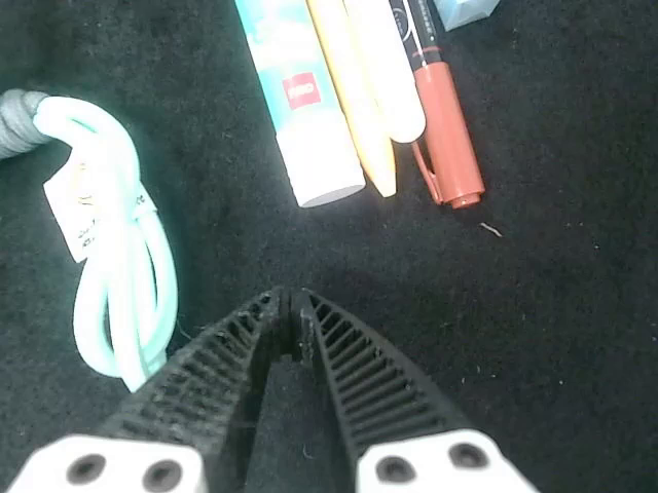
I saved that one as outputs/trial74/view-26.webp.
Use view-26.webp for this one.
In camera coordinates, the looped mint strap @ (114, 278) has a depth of 5.4 inches.
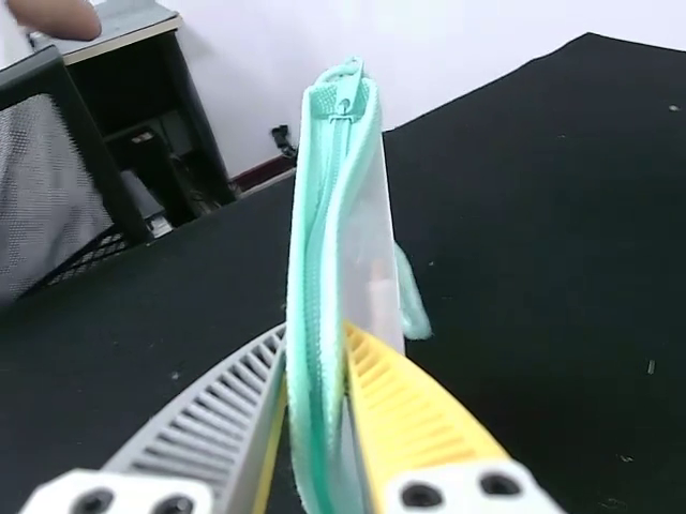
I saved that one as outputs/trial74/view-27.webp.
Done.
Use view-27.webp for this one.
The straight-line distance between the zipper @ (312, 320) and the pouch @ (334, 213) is 1.2 inches.
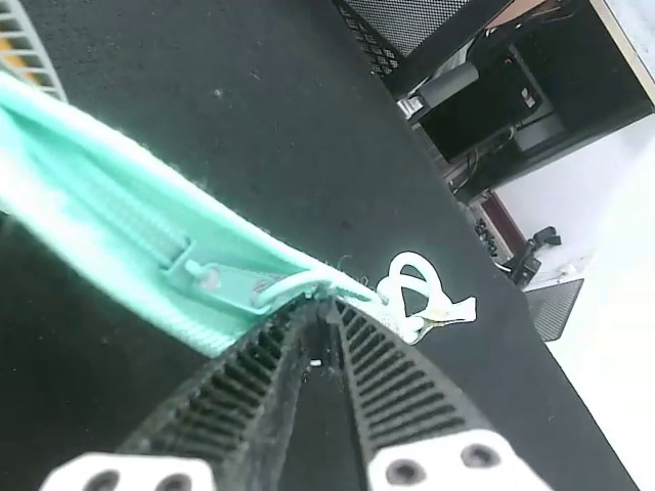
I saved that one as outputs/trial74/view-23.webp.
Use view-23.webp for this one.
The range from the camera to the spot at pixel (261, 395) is 3.9 inches.
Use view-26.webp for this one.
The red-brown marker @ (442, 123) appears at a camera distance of 5.3 inches.
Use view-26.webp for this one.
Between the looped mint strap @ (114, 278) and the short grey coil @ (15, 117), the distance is 2.3 inches.
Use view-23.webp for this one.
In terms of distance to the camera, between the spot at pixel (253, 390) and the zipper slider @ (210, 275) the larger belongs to the zipper slider @ (210, 275).
